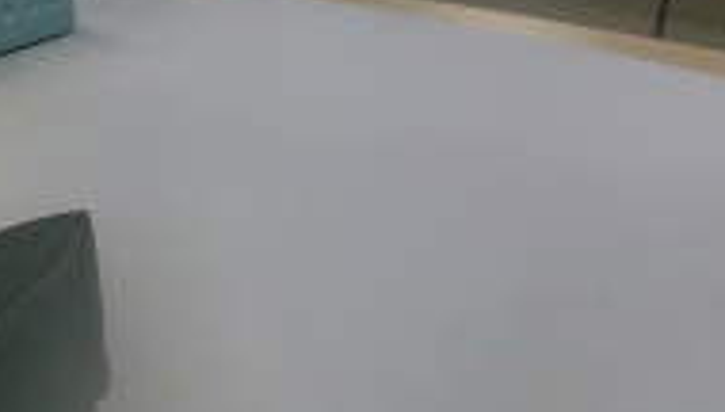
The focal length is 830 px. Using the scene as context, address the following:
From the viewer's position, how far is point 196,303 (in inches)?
10.66

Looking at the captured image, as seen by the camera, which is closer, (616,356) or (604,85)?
(616,356)

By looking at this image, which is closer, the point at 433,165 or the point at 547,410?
the point at 547,410

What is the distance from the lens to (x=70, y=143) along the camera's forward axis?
0.377 meters

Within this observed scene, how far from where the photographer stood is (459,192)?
0.324 meters

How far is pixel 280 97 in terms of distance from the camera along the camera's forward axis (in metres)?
0.415

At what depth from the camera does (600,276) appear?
0.892 ft

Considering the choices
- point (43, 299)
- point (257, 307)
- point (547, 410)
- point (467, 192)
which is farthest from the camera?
point (467, 192)

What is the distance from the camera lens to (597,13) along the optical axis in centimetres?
153.5

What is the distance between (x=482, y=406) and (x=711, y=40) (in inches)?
55.15

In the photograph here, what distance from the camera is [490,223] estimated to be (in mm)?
305

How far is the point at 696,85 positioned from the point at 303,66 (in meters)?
0.205

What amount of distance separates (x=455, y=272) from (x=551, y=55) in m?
0.214

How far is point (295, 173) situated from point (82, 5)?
29.4cm

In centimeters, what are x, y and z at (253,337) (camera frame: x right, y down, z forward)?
(-3.2, 4.0, 25.4)

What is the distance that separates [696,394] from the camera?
0.222 metres

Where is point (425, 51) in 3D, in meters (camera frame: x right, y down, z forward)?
(0.036, -0.087, 0.465)

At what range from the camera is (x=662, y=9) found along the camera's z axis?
4.820 ft

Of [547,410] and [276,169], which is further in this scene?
[276,169]

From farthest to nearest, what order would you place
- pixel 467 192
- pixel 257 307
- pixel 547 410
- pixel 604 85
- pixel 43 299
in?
pixel 604 85
pixel 467 192
pixel 257 307
pixel 547 410
pixel 43 299

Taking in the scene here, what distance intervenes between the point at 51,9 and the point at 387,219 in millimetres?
295

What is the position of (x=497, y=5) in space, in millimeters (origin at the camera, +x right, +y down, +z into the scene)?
(273, -402, 1639)

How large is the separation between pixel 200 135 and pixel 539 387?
211 millimetres
